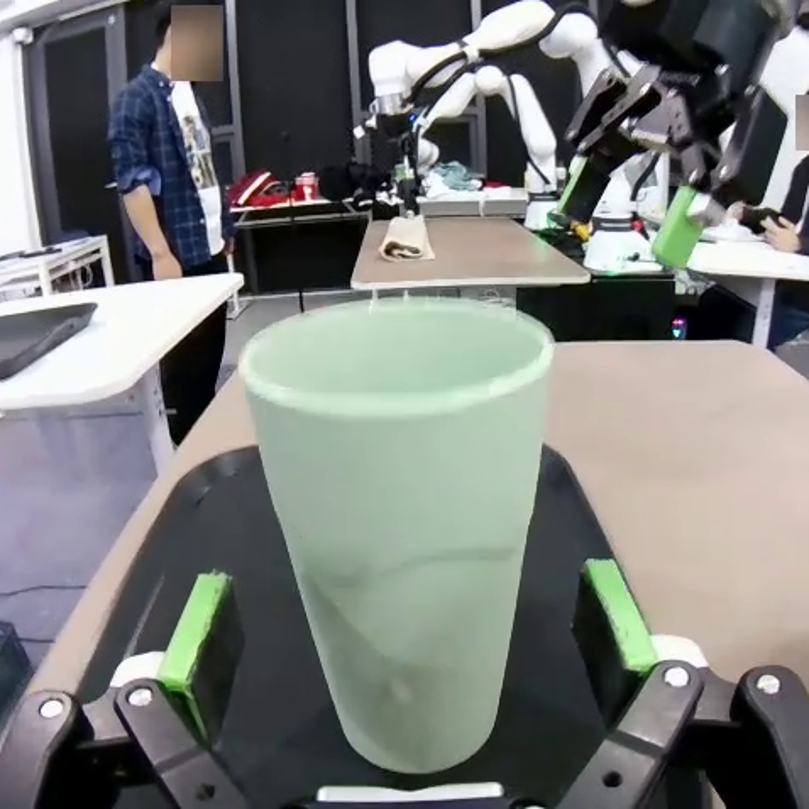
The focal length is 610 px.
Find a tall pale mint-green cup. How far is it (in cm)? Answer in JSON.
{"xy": [398, 410], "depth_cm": 13.4}
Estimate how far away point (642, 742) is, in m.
0.08
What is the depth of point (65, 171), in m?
4.19
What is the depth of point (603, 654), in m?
0.11
